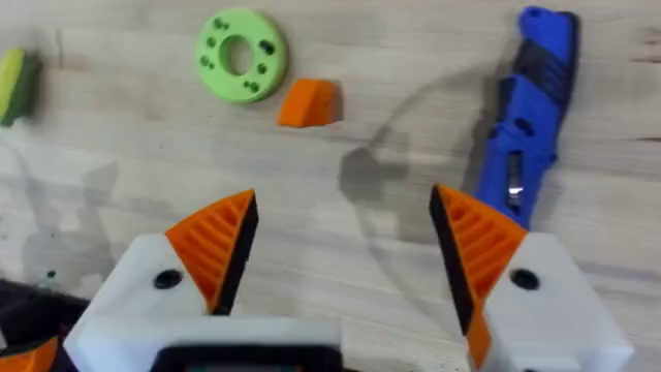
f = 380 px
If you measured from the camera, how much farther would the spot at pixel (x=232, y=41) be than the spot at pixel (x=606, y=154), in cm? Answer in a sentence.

Along the optical axis, the spot at pixel (x=232, y=41) is offset behind the spot at pixel (x=606, y=154) by 5.5 centimetres.

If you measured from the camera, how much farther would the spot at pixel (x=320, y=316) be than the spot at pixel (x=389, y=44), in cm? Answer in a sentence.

Along the optical axis, the spot at pixel (x=320, y=316) is offset behind the spot at pixel (x=389, y=44) by 6.4 centimetres.

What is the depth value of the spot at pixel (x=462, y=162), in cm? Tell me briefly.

The depth of the spot at pixel (x=462, y=162) is 34.5 centimetres.

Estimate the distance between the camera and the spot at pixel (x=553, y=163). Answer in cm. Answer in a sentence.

From where the picture was taken, the spot at pixel (x=553, y=163) is about 32.7 centimetres away.

